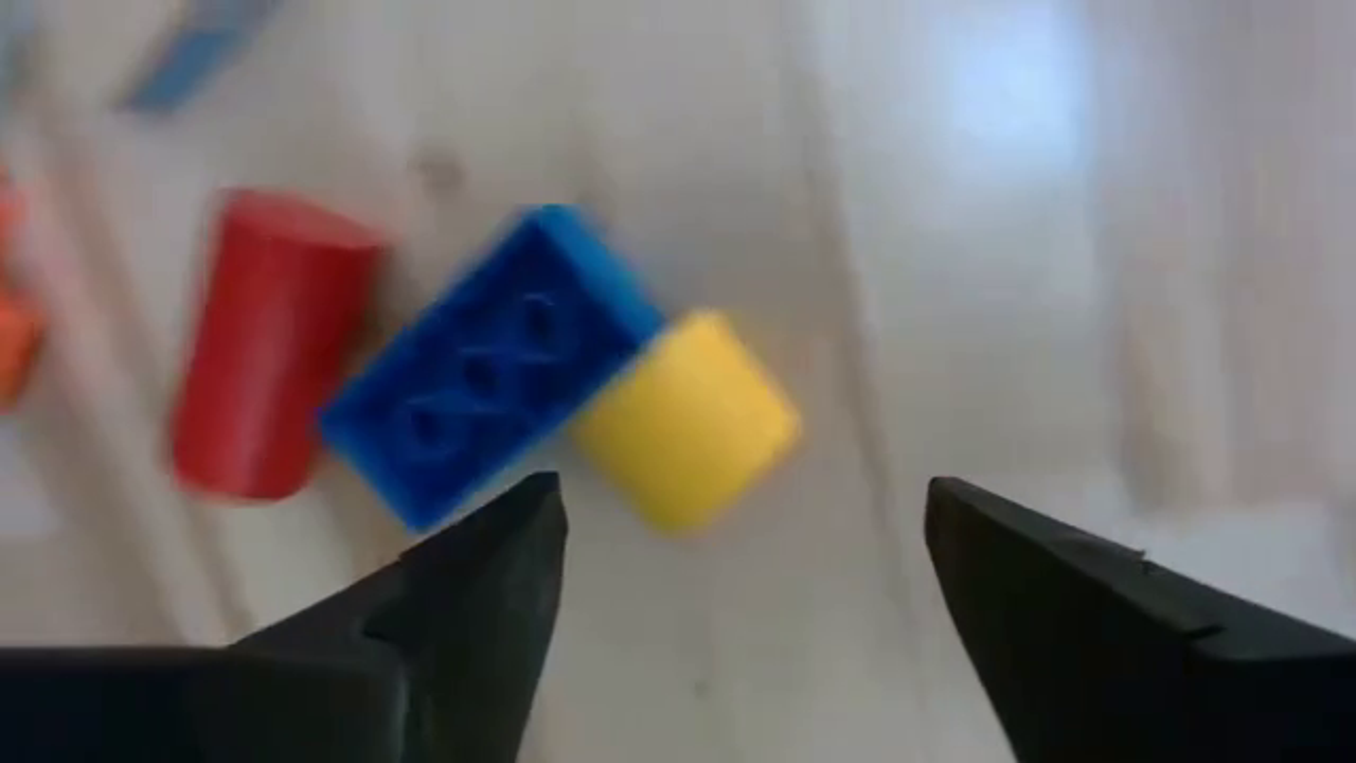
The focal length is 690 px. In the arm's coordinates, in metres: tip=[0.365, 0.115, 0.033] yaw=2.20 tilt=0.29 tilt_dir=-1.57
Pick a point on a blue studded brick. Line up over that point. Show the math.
Blue studded brick: at (492, 393)
Spot straight below the gripper: (763, 473)
Error right in the picture ≈ -0.051 m
Error up in the picture ≈ 0.012 m
Picture right, in the arm's axes = (cos(yaw), sin(yaw)) = (cos(2.20), sin(2.20)) = (-0.589, 0.808)
Picture up, in the arm's axes = (-sin(yaw), cos(yaw)) = (-0.808, -0.589)
Move = error right * picture right + error up * picture up = -0.051 * (-0.589, 0.808) + 0.012 * (-0.808, -0.589) = (0.020, -0.048) m
New position = tip + move = (0.365, 0.115) + (0.020, -0.048) = (0.385, 0.067) m
Length of the move = sqrt(0.020^2 + (-0.048)^2) = 0.052 m
Lined up already (within 0.02 m)? 0.052 >= 0.02, so no
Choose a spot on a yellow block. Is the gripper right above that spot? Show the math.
Yellow block: at (683, 420)
Spot straight below the gripper: (763, 473)
Error right in the picture ≈ -0.014 m
Error up in the picture ≈ 0.009 m
Picture right, in the arm's axes = (cos(yaw), sin(yaw)) = (cos(2.20), sin(2.20)) = (-0.589, 0.808)
Picture up, in the arm's axes = (-sin(yaw), cos(yaw)) = (-0.808, -0.589)
Move = error right * picture right + error up * picture up = -0.014 * (-0.589, 0.808) + 0.009 * (-0.808, -0.589) = (0.001, -0.017) m
New position = tip + move = (0.365, 0.115) + (0.001, -0.017) = (0.366, 0.098) m
Length of the move = sqrt(0.001^2 + (-0.017)^2) = 0.017 m
Lined up (within 0.02 m)? 0.017 < 0.02, so yes
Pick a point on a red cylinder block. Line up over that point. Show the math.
Red cylinder block: at (268, 338)
Spot straight below the gripper: (763, 473)
Error right in the picture ≈ -0.094 m
Error up in the picture ≈ 0.022 m
Picture right, in the arm's axes = (cos(yaw), sin(yaw)) = (cos(2.20), sin(2.20)) = (-0.589, 0.808)
Picture up, in the arm's axes = (-sin(yaw), cos(yaw)) = (-0.808, -0.589)
Move = error right * picture right + error up * picture up = -0.094 * (-0.589, 0.808) + 0.022 * (-0.808, -0.589) = (0.038, -0.089) m
New position = tip + move = (0.365, 0.115) + (0.038, -0.089) = (0.403, 0.026) m
Length of the move = sqrt(0.038^2 + (-0.089)^2) = 0.097 m
Lined up already (within 0.02 m)? 0.097 >= 0.02, so no
